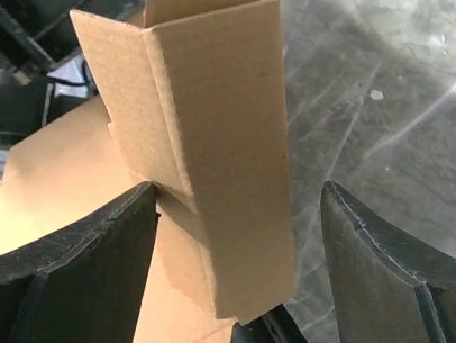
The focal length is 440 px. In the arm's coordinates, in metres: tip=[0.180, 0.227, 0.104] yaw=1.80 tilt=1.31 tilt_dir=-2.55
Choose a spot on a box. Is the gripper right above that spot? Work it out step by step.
Box: pixel (185, 117)
Where the gripper would land: (237, 193)
Offset right in the image ≈ 0.028 m, after correcting for the viewing angle (in raw pixels, the point is left of the landing spot)
Offset up in the image ≈ 0.014 m
Image right, in the arm's axes = (cos(yaw), sin(yaw)) = (cos(1.80), sin(1.80)) = (-0.227, 0.974)
Image up, in the arm's axes = (-sin(yaw), cos(yaw)) = (-0.974, -0.227)
Move = offset right * image right + offset up * image up = 0.028 * (-0.227, 0.974) + 0.014 * (-0.974, -0.227) = (-0.020, 0.024) m
New position = tip + move = (0.180, 0.227) + (-0.020, 0.024) = (0.160, 0.251) m
Distance to move = sqrt((-0.020)^2 + 0.024^2) = 0.031 m
Lined up (within 0.02 m)? 0.031 >= 0.02, so no
